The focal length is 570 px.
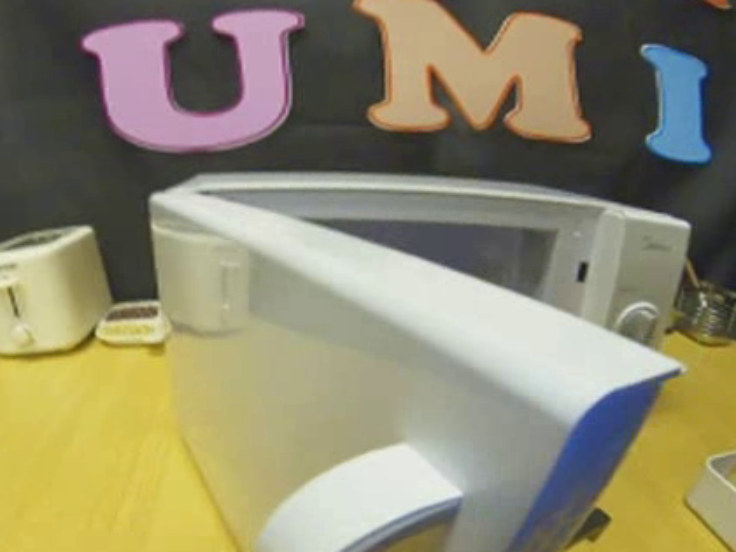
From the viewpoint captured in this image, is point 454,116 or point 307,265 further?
point 454,116

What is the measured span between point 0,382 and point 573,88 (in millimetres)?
935

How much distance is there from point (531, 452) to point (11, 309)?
64.7cm

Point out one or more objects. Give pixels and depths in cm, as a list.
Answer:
- door handle (335,549): 10.0 cm

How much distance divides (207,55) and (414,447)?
0.764 metres

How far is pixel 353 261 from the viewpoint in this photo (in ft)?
0.524

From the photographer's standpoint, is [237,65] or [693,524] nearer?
[693,524]

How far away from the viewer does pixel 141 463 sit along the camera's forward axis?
389mm

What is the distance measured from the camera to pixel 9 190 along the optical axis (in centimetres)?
72.7

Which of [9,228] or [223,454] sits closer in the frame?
[223,454]

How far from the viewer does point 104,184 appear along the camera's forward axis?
758 millimetres

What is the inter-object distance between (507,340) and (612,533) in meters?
0.334

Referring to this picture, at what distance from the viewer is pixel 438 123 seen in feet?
2.677

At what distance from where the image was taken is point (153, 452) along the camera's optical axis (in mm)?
405

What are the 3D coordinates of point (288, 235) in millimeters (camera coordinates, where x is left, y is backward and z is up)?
(28, -198, 16)

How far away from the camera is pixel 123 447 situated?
408 mm

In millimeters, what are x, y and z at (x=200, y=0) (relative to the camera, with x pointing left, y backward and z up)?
(201, -702, 466)

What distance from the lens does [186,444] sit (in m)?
0.396
